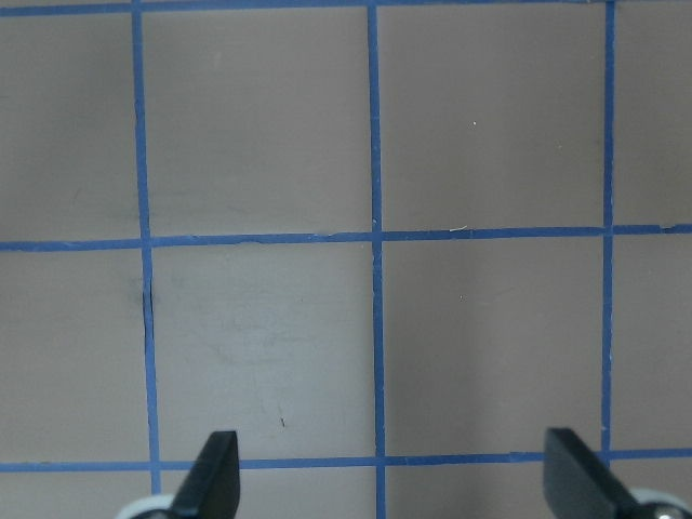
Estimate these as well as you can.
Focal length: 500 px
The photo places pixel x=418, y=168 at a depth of 51.8 cm.
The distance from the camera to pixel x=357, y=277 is 52.4 cm.
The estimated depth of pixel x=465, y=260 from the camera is 52.3 cm.
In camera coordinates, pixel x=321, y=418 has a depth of 53.2 cm.
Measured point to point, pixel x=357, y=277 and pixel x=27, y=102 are 38.6 cm apart.
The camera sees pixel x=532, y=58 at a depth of 51.2 cm.
